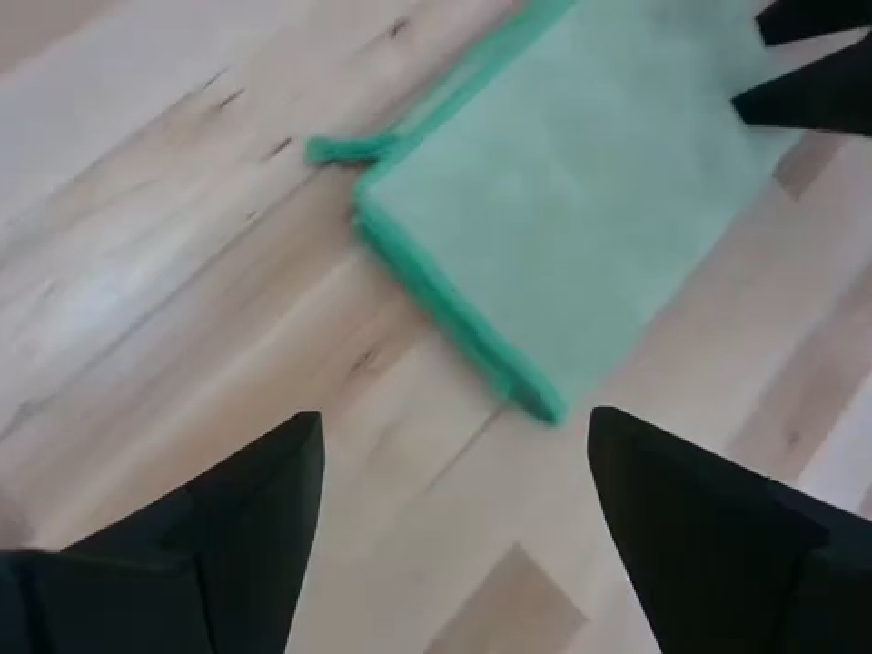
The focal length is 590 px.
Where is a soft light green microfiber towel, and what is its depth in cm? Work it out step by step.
Position in the image: (562, 182)
Opposite edges: (486, 40), (689, 270)
Apparent size = sqrt((689 - 486)**2 + (270 - 40)**2) = 307 px
True size ~ 14.1 cm
Depth = focal length * true size / apparent size = 590 * 14.1 / 307 = 27.1 cm
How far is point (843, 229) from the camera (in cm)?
30.7
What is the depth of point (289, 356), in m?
0.225
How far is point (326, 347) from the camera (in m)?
0.229
